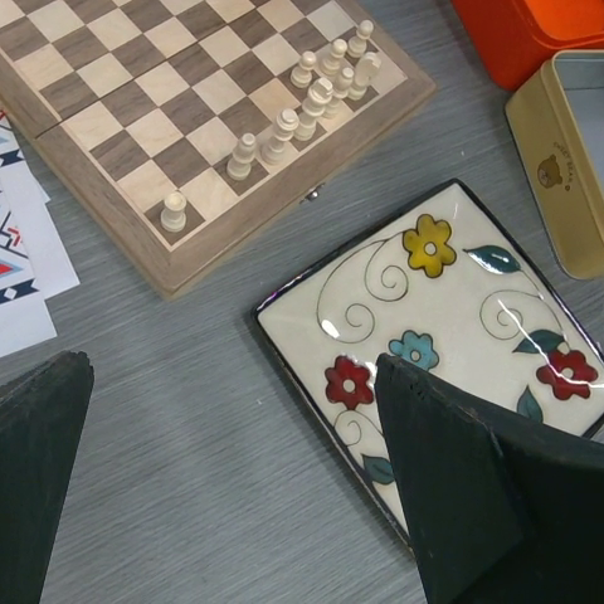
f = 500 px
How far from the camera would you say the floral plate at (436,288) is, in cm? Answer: About 37.2 cm
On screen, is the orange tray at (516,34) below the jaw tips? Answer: Nope
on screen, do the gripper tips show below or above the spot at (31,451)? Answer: Above
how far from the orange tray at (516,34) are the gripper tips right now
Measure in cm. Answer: About 43.4 cm
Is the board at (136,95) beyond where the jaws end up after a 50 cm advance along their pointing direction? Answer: Nope
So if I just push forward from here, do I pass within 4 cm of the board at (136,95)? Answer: Nope
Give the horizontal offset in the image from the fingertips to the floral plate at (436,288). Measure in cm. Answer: 15.1 cm to the right
